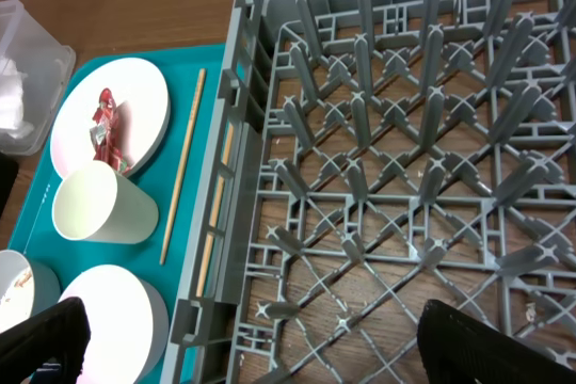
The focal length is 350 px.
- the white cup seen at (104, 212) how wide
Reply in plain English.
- The width across the white cup seen at (104, 212) works out to 10.0 cm.
